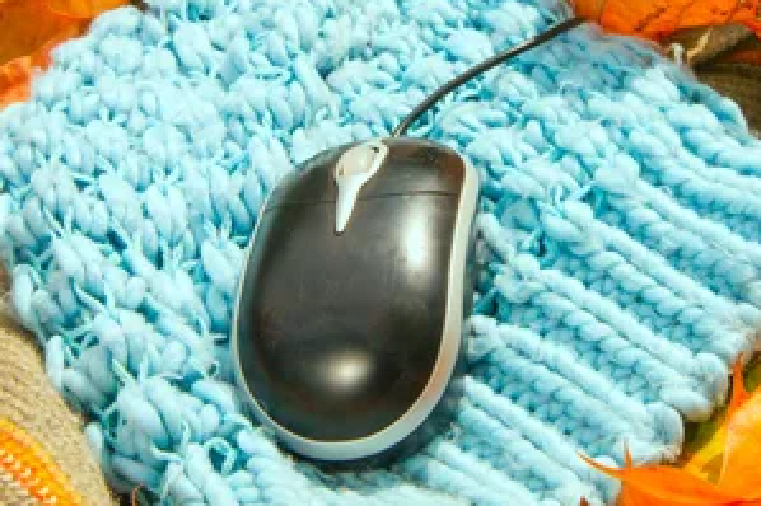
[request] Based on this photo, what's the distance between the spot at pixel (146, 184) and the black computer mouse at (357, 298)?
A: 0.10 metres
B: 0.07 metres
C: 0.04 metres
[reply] A: 0.10 metres
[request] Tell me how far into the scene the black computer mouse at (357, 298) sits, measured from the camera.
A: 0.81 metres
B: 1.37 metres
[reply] A: 0.81 metres
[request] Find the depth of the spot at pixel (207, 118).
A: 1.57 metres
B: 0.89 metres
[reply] B: 0.89 metres
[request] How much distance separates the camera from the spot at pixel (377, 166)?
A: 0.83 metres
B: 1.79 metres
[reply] A: 0.83 metres
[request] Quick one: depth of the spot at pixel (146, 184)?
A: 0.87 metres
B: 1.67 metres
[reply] A: 0.87 metres
